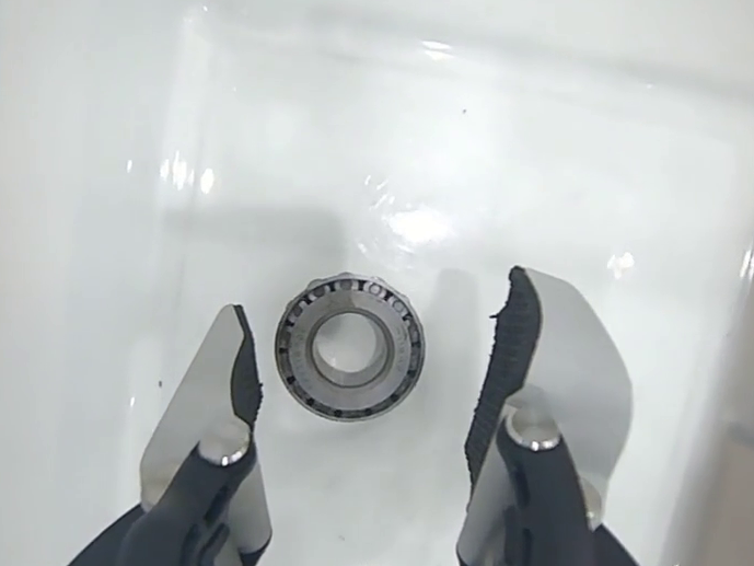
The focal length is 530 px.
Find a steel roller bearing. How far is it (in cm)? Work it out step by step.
Pixel: (350, 348)
Edge pixels: (275, 347), (422, 347)
Span in pixels = 422 - 275 = 147 px
Physical span: about 3.7 cm
Distance = focal length * physical span / span in pixels = 530 * 3.7 / 147 = 13.3 cm
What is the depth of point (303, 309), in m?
0.132
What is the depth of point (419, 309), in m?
0.147
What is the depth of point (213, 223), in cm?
14.4
